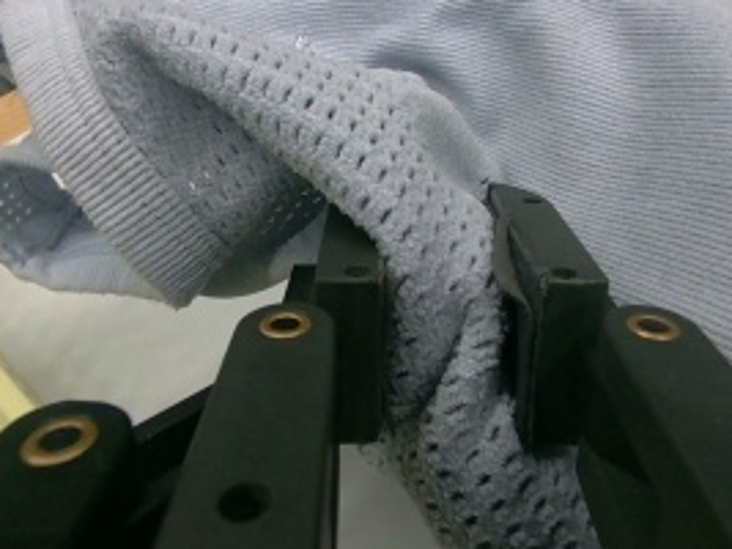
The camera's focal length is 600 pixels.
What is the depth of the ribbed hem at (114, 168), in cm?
10.7
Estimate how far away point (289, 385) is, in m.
0.07
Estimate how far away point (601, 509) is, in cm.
7.6
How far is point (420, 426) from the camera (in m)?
0.09
